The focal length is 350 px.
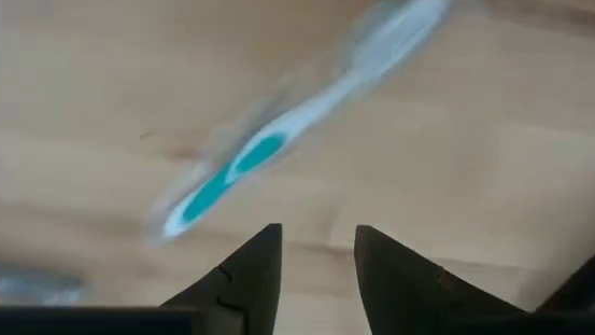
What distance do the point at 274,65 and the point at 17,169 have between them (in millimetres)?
136

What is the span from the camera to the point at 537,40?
0.139 m

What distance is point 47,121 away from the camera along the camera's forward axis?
15.1 centimetres

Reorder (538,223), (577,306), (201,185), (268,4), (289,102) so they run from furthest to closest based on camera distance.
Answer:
(577,306) → (538,223) → (201,185) → (289,102) → (268,4)

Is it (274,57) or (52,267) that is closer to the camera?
(274,57)

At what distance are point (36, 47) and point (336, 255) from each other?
177 mm

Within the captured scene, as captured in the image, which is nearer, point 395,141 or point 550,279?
point 395,141

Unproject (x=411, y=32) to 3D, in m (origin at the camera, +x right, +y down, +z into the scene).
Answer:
(0.044, -0.051, 0.135)

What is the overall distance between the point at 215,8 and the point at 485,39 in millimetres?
104

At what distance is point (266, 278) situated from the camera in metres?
0.074

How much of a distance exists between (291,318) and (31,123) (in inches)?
7.84

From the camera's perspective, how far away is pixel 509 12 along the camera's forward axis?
0.433 ft

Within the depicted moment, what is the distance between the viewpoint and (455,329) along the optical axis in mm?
54

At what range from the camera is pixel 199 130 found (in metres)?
0.157

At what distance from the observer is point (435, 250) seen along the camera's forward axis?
0.693 ft

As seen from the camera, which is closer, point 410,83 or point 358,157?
point 410,83

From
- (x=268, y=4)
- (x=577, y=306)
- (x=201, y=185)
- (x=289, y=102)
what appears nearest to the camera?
(x=268, y=4)

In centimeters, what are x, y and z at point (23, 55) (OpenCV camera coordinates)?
(-10.7, -4.4, 13.4)

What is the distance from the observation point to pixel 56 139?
0.157 metres

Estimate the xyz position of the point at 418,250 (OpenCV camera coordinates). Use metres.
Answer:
(0.073, 0.050, 0.211)

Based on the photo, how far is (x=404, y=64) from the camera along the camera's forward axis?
0.143 meters

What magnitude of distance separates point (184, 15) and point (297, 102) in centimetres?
5.5

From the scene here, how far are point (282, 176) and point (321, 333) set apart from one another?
0.156 m
